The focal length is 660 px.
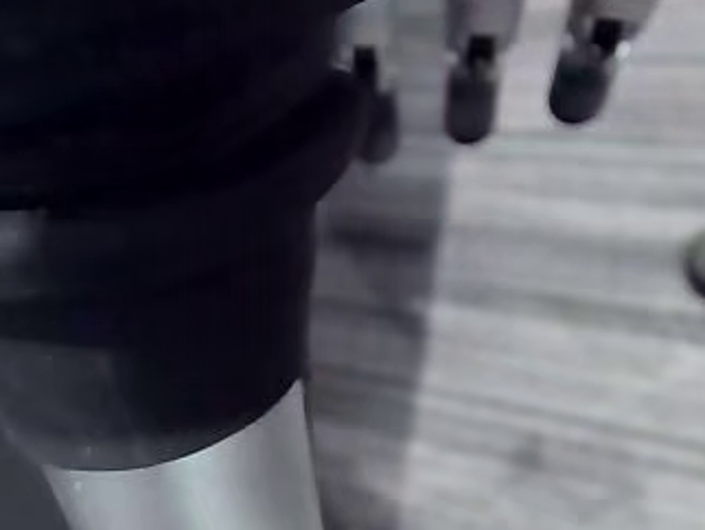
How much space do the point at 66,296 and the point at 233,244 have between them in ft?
0.048

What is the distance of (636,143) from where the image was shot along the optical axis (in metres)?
0.525

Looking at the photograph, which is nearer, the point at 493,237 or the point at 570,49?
the point at 570,49

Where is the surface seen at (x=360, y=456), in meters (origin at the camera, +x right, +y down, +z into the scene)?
(0.009, 0.180, 0.646)

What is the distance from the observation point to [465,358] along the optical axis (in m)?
0.598

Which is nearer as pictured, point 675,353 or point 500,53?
point 500,53

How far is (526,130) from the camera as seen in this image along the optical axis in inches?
22.35

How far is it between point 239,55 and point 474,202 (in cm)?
55.4

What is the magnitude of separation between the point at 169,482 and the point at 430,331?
21.49 inches

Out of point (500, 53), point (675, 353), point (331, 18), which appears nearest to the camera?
point (331, 18)

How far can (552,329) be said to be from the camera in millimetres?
560

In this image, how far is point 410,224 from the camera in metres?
0.623

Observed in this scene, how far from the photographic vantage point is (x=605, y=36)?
0.131m

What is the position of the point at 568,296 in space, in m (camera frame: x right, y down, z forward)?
(0.185, 0.026, 0.553)

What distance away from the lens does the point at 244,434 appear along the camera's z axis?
7.8cm

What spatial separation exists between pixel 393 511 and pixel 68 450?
59.6cm

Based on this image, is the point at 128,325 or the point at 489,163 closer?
the point at 128,325

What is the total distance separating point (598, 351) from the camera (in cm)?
54.2

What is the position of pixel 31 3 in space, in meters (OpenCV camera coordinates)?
(-0.021, -0.018, 0.045)

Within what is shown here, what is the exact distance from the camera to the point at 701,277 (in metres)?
0.501

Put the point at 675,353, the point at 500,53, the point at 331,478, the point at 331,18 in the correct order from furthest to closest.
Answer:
the point at 331,478
the point at 675,353
the point at 500,53
the point at 331,18

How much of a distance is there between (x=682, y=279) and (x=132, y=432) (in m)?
0.526

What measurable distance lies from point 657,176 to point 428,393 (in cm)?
28.0
